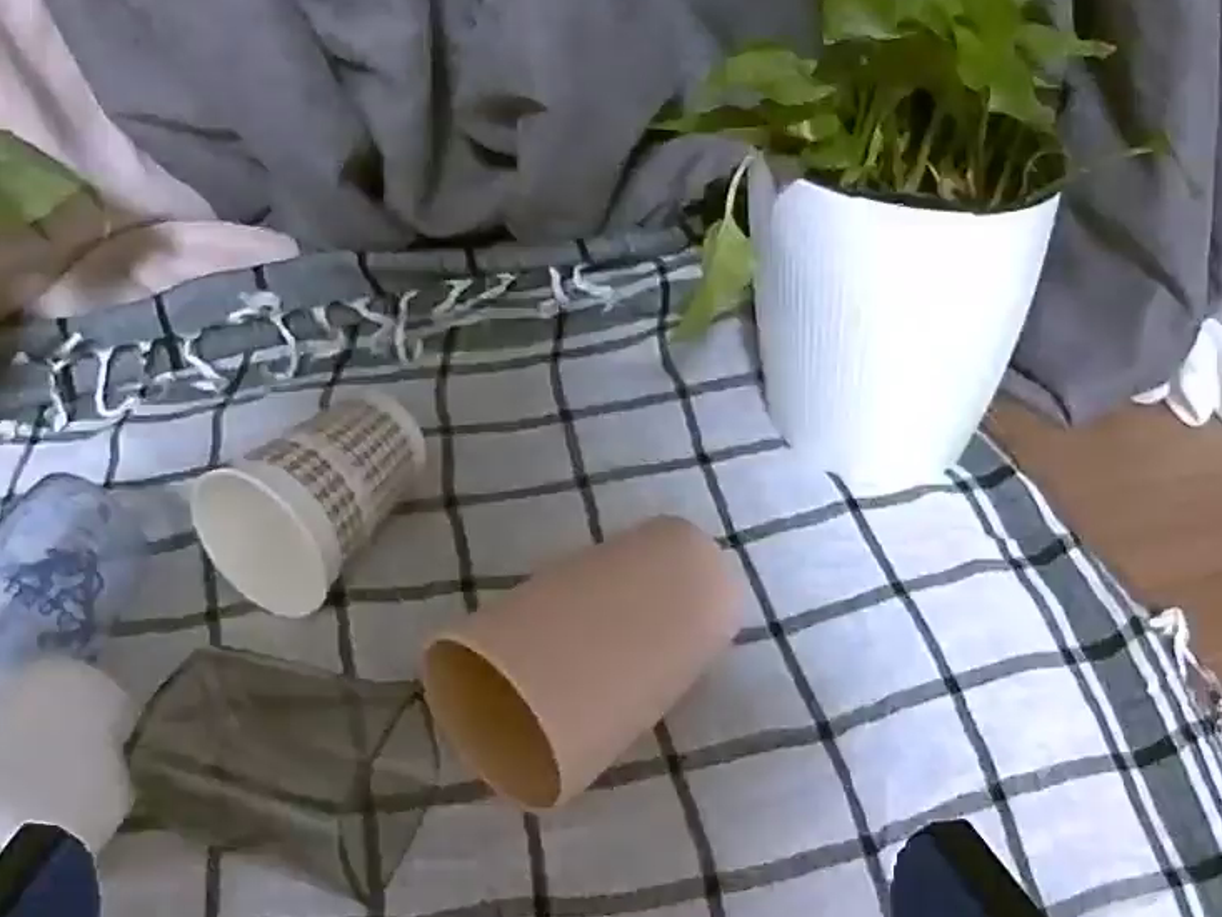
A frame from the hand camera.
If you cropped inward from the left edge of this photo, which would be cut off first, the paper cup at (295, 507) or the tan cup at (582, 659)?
the paper cup
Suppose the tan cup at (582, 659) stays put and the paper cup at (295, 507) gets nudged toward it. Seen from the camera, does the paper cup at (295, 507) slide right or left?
right
